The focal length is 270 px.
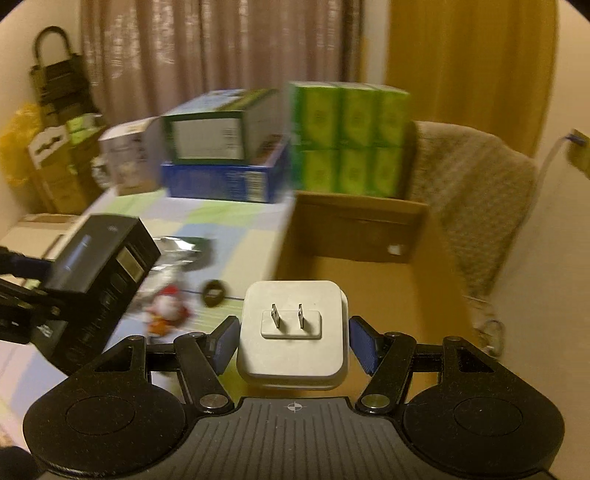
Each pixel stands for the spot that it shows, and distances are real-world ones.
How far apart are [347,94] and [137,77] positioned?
159.1cm

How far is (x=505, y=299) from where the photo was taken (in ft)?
2.297

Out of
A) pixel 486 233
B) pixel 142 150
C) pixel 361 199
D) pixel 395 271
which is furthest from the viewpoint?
pixel 486 233

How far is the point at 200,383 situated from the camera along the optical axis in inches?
2.54

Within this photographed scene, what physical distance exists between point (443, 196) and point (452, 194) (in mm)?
28

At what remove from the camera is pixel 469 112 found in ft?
1.756

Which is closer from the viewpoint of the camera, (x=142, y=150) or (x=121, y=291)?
(x=121, y=291)

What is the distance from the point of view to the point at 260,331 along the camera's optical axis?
127mm

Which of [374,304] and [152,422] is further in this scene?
[374,304]

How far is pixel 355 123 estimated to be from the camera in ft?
1.644

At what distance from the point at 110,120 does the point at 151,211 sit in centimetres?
156.7

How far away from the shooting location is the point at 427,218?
392mm

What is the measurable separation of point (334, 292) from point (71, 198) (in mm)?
1474

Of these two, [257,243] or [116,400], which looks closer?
[116,400]

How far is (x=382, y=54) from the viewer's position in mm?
537

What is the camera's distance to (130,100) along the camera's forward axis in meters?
1.379

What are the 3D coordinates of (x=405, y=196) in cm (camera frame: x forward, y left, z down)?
(66.8, -29.0, -15.4)

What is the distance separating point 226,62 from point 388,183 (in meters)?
1.252

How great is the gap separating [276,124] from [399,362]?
0.762 metres

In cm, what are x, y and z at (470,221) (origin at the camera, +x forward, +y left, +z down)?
(67.1, -50.5, -9.8)

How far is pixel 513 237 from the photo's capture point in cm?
66.3

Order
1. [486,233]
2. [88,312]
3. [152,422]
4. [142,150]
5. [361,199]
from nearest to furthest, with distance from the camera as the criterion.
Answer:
[152,422], [88,312], [361,199], [142,150], [486,233]

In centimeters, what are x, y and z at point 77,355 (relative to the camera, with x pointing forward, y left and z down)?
(14.4, 15.6, 7.1)
